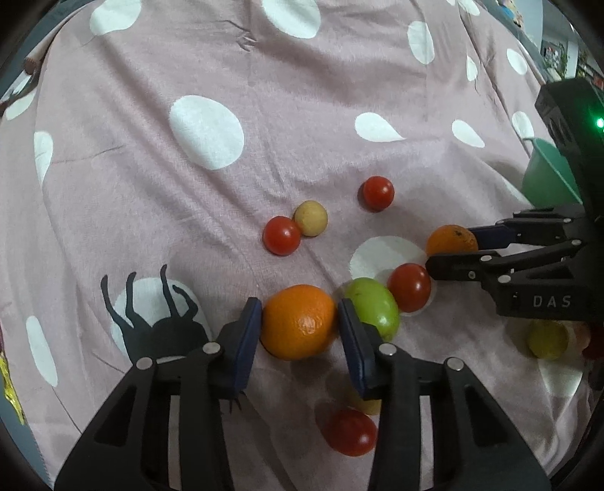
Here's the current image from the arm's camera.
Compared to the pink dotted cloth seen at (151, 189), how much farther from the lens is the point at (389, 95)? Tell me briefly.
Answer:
The point at (389, 95) is 10.3 cm farther back.
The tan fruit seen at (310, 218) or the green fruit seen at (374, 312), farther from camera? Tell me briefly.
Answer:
The tan fruit is more distant.
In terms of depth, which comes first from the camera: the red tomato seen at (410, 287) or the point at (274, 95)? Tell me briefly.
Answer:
The red tomato seen at (410, 287), I think.
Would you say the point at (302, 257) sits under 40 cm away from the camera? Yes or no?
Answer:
yes
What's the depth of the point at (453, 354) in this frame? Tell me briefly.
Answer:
I'd estimate 11.7 cm.
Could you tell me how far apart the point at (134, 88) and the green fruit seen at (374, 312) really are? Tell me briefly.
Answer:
Around 24.4 cm.
